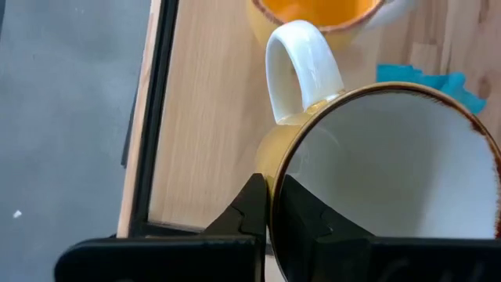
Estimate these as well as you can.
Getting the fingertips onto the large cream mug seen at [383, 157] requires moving 2.1 inches to the right, 0.3 inches up and 0.7 inches forward.
